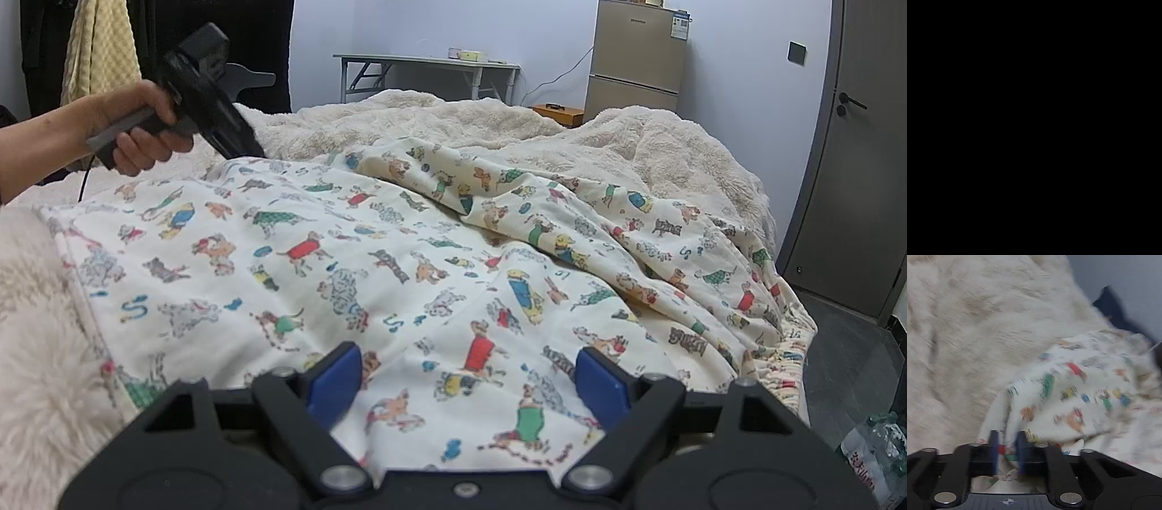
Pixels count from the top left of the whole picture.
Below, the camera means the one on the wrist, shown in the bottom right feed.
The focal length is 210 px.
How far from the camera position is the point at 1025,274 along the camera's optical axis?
352 mm

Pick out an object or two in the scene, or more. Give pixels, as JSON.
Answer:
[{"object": "garment", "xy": [1085, 401]}]

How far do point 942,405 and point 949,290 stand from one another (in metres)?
0.199

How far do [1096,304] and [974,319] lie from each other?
136.1 cm

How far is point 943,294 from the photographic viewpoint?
0.305 metres

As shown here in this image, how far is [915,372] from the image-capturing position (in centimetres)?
22.4

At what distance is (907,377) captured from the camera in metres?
0.211

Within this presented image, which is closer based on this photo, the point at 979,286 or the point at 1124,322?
the point at 979,286

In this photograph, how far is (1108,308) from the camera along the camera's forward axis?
53.23 inches

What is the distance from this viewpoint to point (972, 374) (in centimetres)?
23.3

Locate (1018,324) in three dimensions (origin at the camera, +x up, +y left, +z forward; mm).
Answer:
(74, 19, 265)

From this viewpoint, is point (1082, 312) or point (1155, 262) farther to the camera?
point (1155, 262)

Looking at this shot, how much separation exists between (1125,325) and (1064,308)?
3.890 ft

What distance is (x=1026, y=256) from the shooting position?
44.9 cm

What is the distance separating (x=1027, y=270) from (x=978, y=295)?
5.19 inches

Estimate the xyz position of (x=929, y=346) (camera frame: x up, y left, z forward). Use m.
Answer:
(0.051, 0.140, 0.259)

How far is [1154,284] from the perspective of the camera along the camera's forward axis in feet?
4.927

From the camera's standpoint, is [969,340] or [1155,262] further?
[1155,262]
